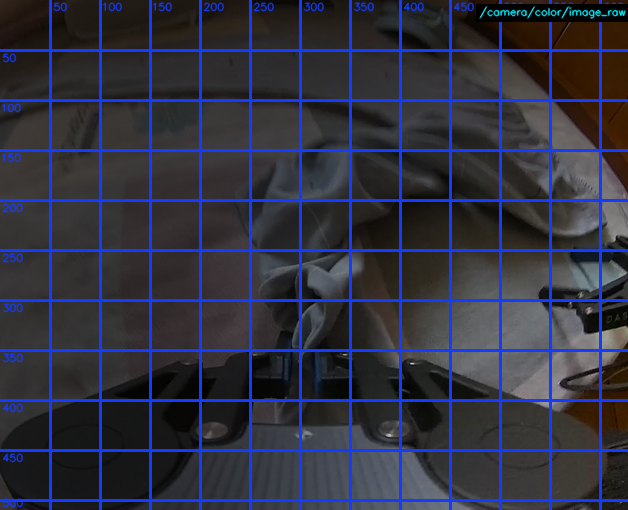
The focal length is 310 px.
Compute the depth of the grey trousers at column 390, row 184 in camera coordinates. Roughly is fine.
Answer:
Estimated at 20 cm.
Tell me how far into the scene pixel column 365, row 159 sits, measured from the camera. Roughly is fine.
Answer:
Somewhere near 19 cm.
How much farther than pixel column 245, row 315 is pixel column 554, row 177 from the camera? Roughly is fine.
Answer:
11 cm, approximately.
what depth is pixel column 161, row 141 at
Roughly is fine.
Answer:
It's roughly 24 cm from the lens.
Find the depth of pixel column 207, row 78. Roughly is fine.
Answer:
29 cm from the camera.
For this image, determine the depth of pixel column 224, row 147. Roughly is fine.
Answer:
About 24 cm.
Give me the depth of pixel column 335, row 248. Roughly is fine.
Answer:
The depth is 17 cm.
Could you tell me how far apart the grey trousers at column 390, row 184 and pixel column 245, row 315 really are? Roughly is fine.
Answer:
Estimated: 12 cm.
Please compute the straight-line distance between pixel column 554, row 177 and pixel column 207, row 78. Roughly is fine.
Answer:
It's about 42 cm.
